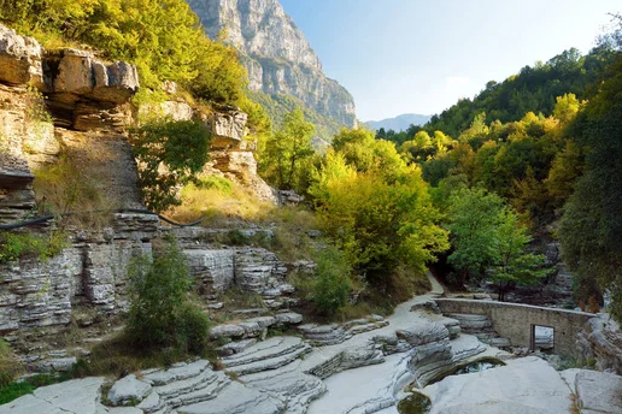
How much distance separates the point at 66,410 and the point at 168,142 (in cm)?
920

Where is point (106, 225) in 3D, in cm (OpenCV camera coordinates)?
(-596, 54, 1141)

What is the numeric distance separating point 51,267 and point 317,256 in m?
10.3

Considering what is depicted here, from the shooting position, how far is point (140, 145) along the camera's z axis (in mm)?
14167

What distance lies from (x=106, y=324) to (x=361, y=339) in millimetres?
8569

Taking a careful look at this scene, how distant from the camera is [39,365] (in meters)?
8.41

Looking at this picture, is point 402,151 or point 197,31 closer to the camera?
point 197,31

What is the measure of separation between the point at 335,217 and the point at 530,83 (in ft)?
184

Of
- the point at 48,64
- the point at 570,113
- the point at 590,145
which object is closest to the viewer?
the point at 590,145

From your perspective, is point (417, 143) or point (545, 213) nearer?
point (545, 213)

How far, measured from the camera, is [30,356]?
8.53 m

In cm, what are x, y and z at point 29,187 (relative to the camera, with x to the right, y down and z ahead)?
(-710, -50, 980)

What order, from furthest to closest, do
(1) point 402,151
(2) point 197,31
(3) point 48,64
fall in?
(1) point 402,151
(2) point 197,31
(3) point 48,64

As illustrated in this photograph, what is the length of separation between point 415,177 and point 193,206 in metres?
18.4

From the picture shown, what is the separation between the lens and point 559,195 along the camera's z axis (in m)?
30.7

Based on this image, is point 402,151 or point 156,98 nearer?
point 156,98

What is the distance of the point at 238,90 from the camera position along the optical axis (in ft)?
71.7

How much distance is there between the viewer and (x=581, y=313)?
18.8m

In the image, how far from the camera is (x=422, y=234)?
72.1 ft

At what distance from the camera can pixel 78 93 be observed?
13.0m

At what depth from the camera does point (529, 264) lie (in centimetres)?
2431

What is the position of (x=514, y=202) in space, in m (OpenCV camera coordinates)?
(16.79, -0.36, 33.33)

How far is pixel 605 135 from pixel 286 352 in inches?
380
